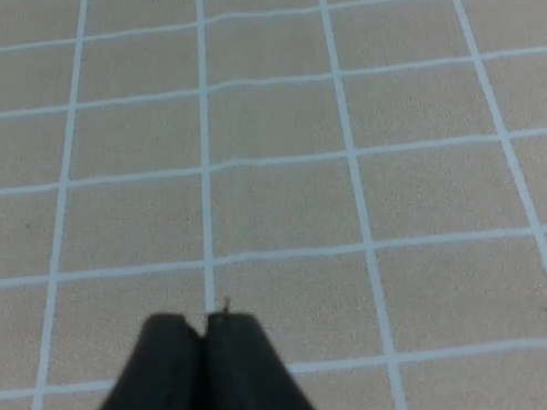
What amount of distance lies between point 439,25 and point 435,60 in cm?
2.0

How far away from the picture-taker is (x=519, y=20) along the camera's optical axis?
362mm

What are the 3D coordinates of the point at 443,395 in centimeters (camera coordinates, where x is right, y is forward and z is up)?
(4.3, 26.6, -4.8)

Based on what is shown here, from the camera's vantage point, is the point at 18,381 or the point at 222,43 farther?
the point at 222,43

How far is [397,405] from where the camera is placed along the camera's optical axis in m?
0.265

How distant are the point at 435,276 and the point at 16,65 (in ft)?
0.588

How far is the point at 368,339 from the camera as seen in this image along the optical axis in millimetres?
278

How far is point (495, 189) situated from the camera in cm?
31.1

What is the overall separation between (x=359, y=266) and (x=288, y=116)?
0.224 feet

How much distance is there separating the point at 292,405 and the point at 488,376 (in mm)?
184

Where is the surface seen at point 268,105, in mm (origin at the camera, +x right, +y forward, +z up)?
(-2, 344, 34)

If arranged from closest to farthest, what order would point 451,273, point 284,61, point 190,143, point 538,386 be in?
point 538,386 → point 451,273 → point 190,143 → point 284,61

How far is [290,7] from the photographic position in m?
0.380

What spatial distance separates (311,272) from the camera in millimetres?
295

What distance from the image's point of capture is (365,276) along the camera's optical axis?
0.293 meters

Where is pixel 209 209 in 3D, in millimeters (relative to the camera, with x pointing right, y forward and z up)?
(-20, 314, -1)

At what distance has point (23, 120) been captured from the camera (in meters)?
0.349

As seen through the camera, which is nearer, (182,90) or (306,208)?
(306,208)

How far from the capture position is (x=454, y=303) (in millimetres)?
284

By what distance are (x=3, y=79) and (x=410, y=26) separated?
5.95 inches

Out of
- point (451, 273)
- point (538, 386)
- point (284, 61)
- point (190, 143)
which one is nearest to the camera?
point (538, 386)

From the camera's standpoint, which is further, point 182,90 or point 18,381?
point 182,90
